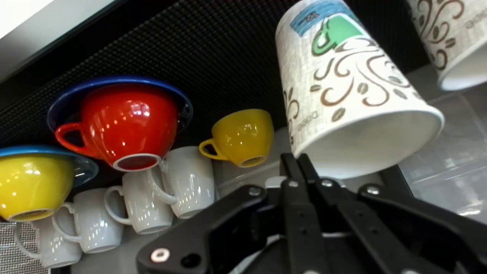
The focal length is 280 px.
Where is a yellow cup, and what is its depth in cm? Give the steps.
Position in the image: (242, 131)
Endpoints: (213, 126), (272, 144)
Size in pixels = sqrt((272 - 213)^2 + (144 - 126)^2) = 62 px
Real size: about 8.8 cm
Depth = focal length * real size / size in pixels = 280 * 8.8 / 62 = 39.7 cm
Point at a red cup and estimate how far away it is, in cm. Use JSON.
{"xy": [127, 126], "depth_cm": 25.0}
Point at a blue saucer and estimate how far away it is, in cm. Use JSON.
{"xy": [85, 166], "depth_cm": 35.9}
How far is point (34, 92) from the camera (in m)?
0.24
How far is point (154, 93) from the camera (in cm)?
26.1
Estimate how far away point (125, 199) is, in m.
0.47
